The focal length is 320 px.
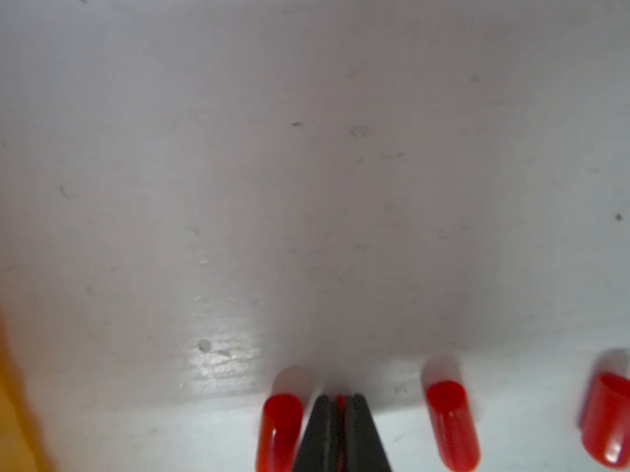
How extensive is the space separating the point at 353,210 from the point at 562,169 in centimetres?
5.3

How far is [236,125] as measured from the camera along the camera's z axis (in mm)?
78

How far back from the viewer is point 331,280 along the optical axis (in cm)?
8.8

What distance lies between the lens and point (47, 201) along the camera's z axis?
0.085 meters

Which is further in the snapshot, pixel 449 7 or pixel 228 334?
pixel 228 334

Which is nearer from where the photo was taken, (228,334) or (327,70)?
(327,70)

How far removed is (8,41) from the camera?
0.075 m

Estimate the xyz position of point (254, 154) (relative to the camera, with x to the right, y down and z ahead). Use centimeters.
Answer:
(-1.5, -1.9, 8.0)

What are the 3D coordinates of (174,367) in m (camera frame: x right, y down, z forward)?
(-0.041, 0.036, 0.098)

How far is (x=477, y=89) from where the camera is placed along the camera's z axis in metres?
0.073

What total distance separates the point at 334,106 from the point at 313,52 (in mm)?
12

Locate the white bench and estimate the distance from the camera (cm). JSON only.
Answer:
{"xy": [323, 142], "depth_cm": 7.8}

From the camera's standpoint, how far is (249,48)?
7.3 cm

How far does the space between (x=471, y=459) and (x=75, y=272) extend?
12.0cm

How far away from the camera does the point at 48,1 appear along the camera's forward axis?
73 mm

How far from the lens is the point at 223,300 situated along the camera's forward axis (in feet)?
0.300

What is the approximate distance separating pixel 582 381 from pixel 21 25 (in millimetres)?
169
